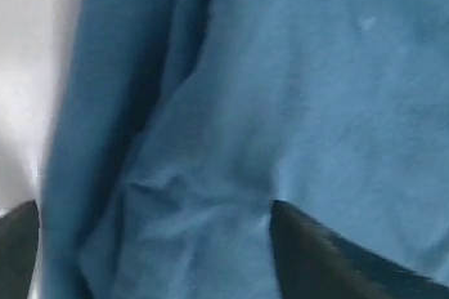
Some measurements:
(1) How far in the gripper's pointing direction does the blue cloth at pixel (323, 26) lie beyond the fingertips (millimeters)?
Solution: ~33 mm.
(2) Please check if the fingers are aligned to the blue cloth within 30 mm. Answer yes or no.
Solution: No.
